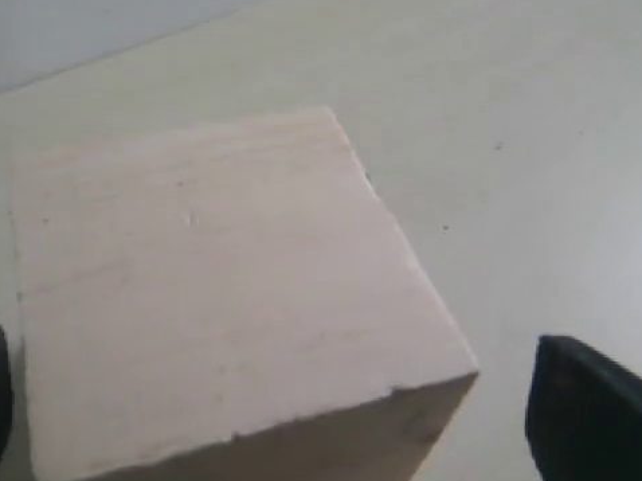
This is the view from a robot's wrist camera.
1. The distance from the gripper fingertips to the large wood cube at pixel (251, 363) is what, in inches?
~0.3 inches
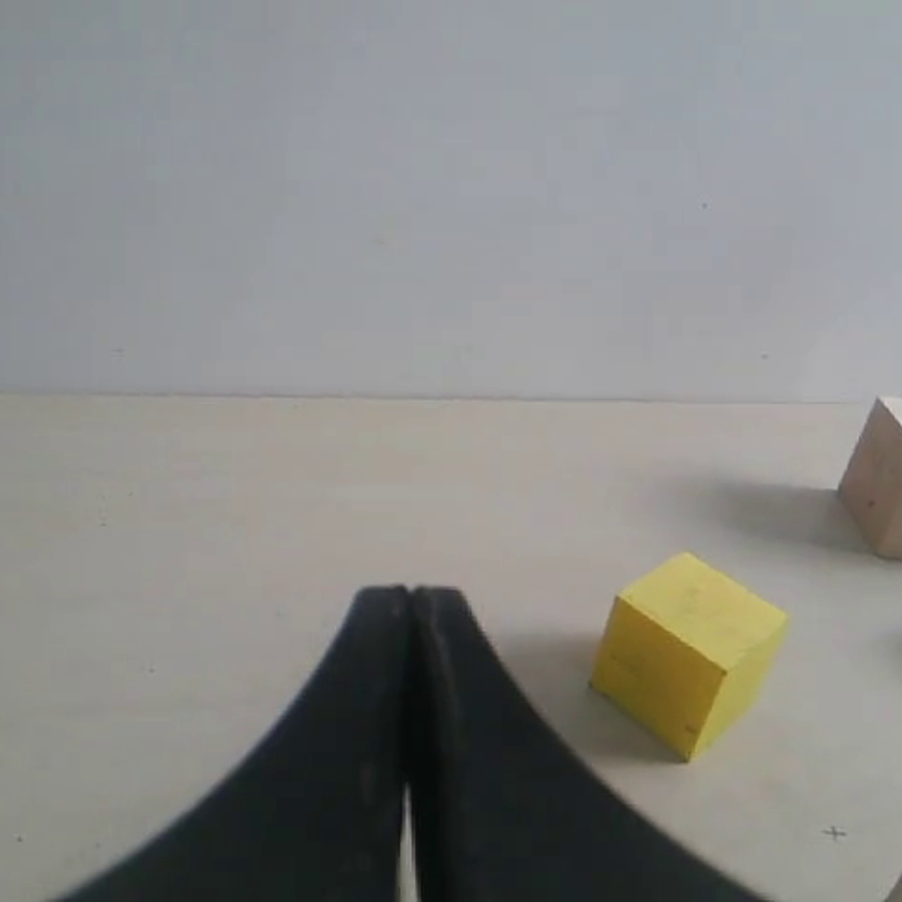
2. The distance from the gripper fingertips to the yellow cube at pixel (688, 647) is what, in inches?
~12.9 inches
